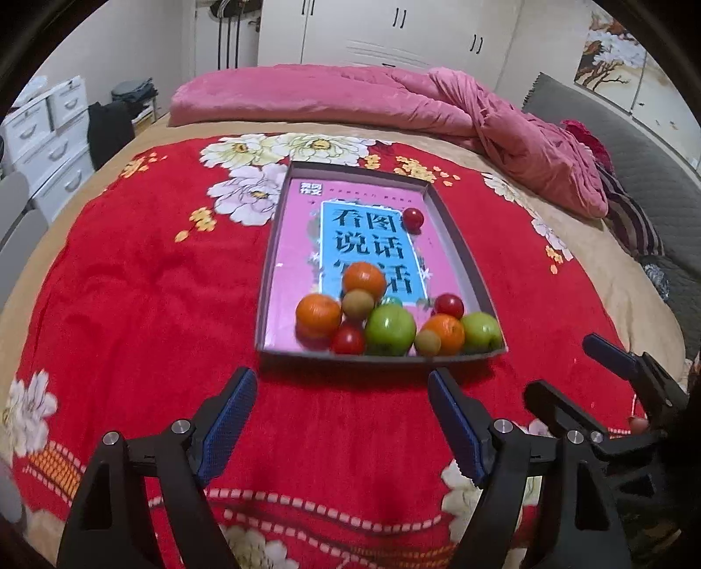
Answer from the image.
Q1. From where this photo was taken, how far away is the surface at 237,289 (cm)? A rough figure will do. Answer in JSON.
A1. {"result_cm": 25}

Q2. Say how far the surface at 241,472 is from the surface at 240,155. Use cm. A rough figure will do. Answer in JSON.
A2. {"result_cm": 46}

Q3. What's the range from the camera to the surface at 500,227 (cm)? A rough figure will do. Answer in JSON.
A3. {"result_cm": 40}

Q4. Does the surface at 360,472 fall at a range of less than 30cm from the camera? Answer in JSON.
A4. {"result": true}

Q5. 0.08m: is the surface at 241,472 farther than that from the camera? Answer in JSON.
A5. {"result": true}

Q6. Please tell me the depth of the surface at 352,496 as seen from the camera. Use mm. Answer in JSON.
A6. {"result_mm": 161}

